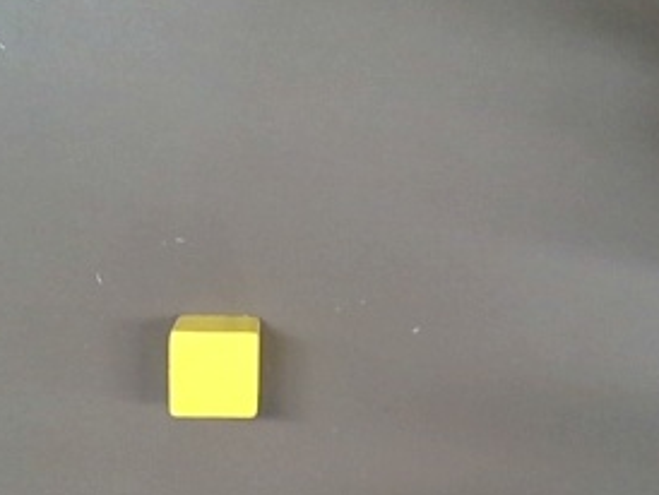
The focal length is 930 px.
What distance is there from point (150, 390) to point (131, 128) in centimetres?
15.7

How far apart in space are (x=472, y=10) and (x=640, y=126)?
11.9 centimetres

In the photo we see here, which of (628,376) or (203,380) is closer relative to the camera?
(203,380)

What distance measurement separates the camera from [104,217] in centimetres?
54.7

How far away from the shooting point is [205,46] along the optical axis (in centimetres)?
53.7

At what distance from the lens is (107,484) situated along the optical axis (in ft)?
1.86

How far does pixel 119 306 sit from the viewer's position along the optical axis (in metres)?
0.55

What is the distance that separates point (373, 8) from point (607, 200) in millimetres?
176

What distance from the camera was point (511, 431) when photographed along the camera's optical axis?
1.872 ft

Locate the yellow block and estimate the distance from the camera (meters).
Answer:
[212,371], 0.509 meters

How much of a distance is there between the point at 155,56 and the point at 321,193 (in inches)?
4.83

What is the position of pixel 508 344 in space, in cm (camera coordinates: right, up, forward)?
(10.8, -6.0, 56.4)

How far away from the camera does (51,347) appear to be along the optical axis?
1.822 feet

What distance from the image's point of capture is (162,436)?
0.56 metres

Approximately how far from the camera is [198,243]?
0.55 meters

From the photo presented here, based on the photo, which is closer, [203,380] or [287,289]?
[203,380]

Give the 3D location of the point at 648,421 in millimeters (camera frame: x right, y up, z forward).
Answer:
(196, -108, 572)
